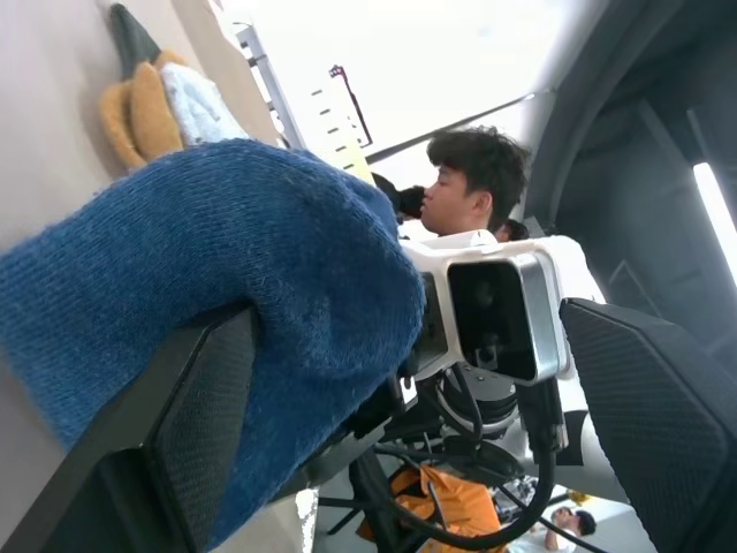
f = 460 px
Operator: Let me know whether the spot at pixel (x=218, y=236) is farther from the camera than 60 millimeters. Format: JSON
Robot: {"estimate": true}
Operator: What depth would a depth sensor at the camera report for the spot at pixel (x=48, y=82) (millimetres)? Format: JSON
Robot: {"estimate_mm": 172}
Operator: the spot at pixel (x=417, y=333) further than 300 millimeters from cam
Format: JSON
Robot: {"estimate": false}
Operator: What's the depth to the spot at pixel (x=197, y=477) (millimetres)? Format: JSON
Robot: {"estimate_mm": 67}
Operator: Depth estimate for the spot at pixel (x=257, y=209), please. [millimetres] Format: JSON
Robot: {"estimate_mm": 92}
